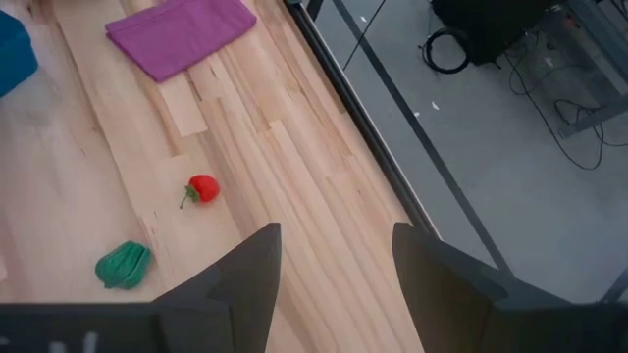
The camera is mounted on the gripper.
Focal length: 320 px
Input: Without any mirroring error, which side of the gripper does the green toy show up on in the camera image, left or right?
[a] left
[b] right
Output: a
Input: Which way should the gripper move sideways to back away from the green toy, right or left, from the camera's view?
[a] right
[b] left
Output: a
